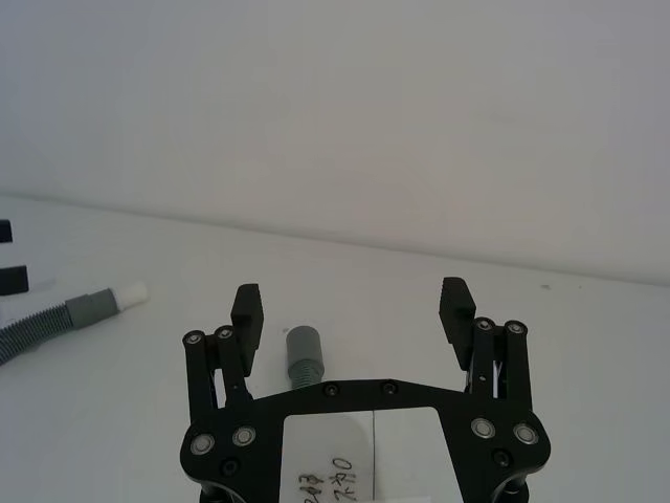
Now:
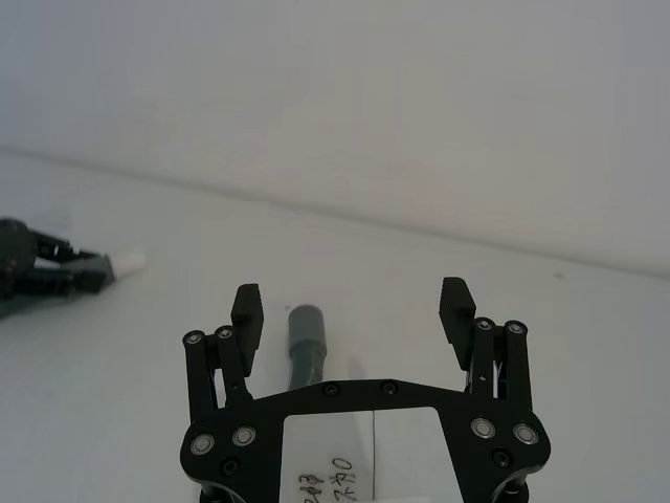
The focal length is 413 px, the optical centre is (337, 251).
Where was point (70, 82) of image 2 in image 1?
[72, 126]
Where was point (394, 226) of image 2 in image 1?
[386, 248]
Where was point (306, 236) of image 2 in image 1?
[301, 261]
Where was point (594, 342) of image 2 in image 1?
[584, 348]
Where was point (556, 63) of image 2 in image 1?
[526, 86]
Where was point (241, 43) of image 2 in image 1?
[232, 83]
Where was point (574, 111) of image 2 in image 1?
[547, 130]
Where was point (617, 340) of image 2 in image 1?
[607, 345]
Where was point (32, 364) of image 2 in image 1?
[39, 396]
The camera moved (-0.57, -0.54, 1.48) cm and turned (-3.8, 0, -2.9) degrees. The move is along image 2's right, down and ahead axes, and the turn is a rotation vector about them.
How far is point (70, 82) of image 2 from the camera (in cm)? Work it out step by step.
In image 1: (72, 126)
Lens distortion: small
With the camera's turn undone = (72, 126) rotated by (3.8, 0, 2.9) degrees = (73, 82)
Disparity in x = 73 - 70 = 3 px, too small to triangulate
Depth by eye ≈ 48.3 cm
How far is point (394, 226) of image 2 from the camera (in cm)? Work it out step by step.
In image 1: (386, 248)
Lens distortion: small
With the camera's turn undone = (386, 248) rotated by (3.8, 0, 2.9) degrees = (387, 223)
Disparity in x = 387 - 394 = -7 px, too small to triangulate
Depth by eye ≈ 48.1 cm
